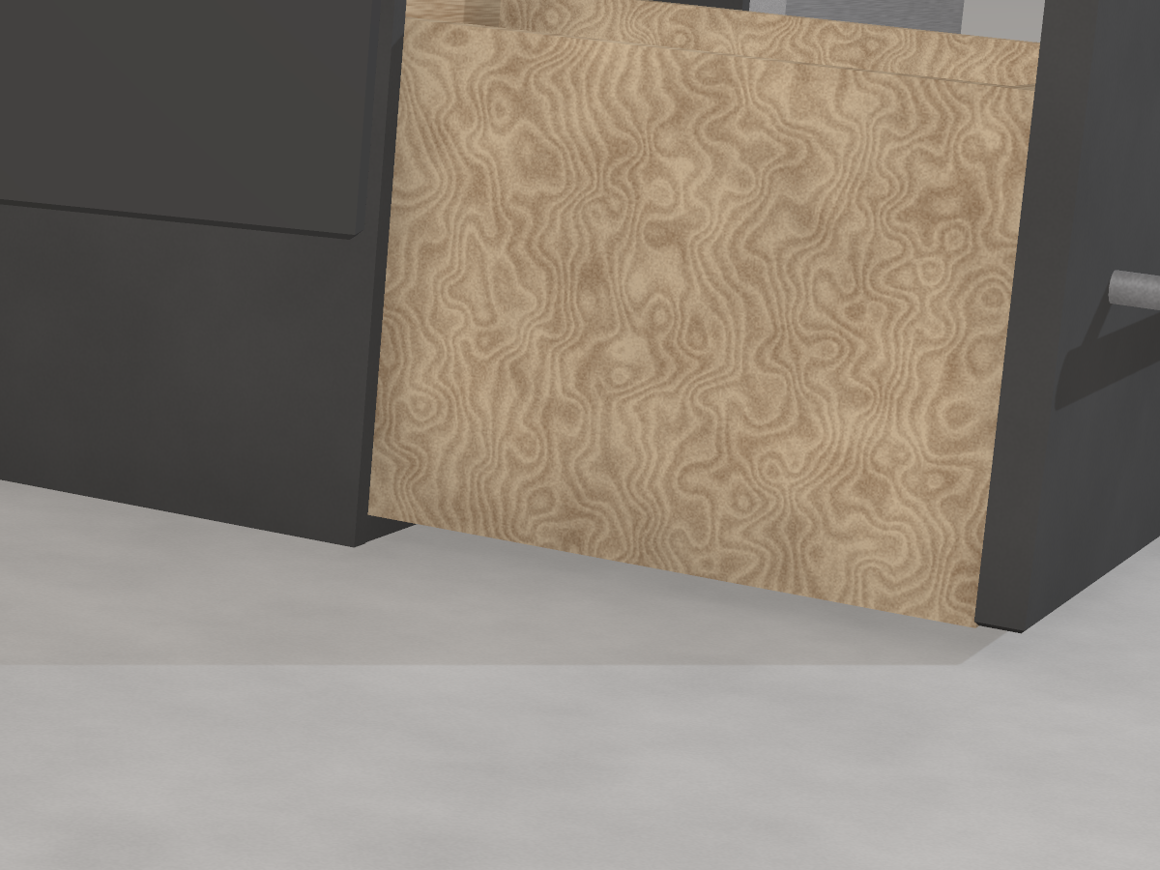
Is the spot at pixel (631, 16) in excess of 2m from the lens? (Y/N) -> N
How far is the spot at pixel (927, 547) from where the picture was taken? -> Around 0.702m
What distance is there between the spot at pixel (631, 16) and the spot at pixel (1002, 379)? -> Around 0.285m
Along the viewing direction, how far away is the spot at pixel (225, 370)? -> Around 0.759m
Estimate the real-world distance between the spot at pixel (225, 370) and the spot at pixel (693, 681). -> Around 0.167m
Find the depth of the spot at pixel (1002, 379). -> Around 0.687m
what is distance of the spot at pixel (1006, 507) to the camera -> Around 0.691m
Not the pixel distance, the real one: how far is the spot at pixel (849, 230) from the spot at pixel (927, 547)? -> Around 0.075m
